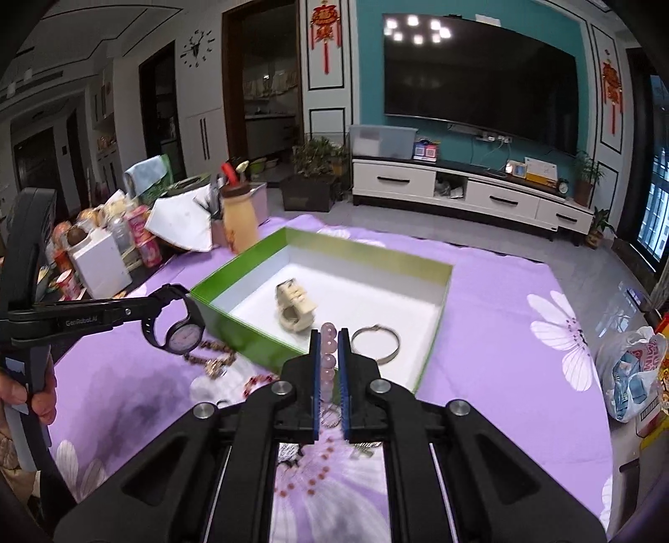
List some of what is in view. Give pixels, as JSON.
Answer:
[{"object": "cream watch", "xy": [293, 307]}, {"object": "pale pink bead bracelet", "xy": [328, 348]}, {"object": "black watch", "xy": [180, 329]}, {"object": "plastic bag", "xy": [631, 371]}, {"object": "silver bangle", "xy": [376, 343]}, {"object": "green box", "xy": [218, 309]}]

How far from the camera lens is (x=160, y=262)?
49.6 centimetres

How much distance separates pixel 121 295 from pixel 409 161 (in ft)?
5.836

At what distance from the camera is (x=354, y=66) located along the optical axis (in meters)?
1.567

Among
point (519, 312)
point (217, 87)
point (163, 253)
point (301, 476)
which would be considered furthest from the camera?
point (217, 87)

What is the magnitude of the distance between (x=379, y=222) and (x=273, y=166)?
2.416 metres

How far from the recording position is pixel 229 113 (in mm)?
2169

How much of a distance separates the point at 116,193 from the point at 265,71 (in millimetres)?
4039

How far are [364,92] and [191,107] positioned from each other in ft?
6.550

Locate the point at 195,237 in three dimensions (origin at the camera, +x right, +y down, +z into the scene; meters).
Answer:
(-0.281, -0.070, 0.479)

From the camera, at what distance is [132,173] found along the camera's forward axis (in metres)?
0.468

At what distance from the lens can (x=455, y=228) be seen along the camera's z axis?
63.94 inches

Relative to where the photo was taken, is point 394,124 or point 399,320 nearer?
point 399,320

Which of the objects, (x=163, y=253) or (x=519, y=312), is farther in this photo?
(x=163, y=253)

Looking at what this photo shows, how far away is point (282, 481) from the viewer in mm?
168

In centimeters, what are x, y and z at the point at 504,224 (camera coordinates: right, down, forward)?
(131.6, -35.4, 160.8)

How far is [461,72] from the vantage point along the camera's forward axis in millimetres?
1293

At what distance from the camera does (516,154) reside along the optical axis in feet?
4.913
